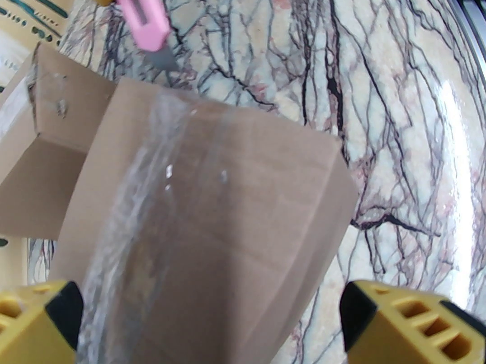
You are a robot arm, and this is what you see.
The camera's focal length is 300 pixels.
Euclidean distance to the box at (203, 224) from fingertips (centimeters) = 3.3
jaw tip to the knife at (145, 21) distance (centimeters) = 14.3
